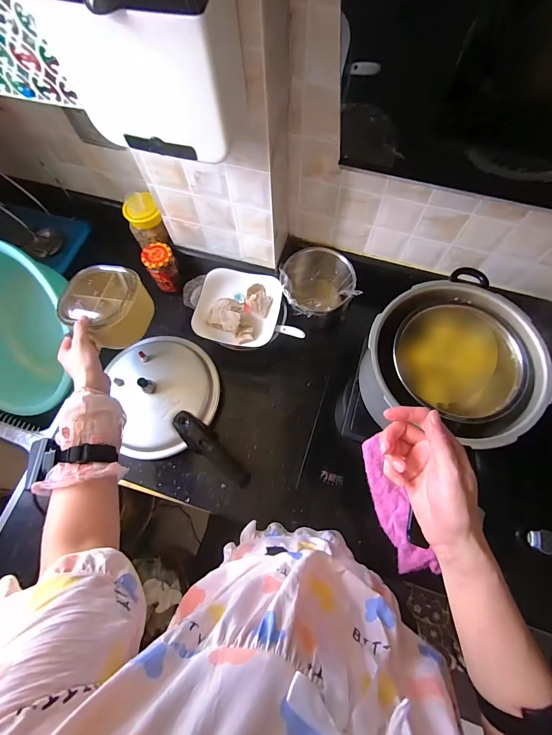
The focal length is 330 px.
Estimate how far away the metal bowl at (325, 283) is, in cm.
73.9
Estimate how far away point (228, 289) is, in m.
0.669
